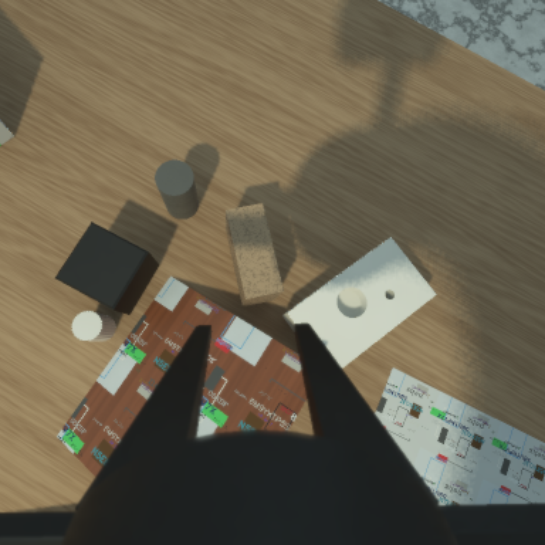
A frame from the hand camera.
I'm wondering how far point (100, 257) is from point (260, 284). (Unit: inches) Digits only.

4.2

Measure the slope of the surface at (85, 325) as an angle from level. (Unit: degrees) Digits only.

0

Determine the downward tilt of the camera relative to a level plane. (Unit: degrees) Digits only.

77

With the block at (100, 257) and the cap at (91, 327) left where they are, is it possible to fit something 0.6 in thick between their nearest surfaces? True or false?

False.

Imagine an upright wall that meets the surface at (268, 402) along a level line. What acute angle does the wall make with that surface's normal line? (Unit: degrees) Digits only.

22

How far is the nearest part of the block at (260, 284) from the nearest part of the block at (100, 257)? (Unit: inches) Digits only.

2.2

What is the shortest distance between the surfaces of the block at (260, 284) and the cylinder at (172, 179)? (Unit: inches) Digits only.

1.1

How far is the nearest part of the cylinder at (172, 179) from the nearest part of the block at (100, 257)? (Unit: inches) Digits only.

1.6

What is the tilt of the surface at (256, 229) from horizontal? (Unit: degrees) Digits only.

0

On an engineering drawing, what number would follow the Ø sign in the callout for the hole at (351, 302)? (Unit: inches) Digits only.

0.9

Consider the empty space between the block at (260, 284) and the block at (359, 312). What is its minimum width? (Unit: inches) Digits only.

0.5

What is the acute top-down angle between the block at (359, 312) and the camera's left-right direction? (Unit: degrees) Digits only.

36

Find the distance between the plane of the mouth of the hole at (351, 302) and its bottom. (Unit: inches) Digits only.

0.5

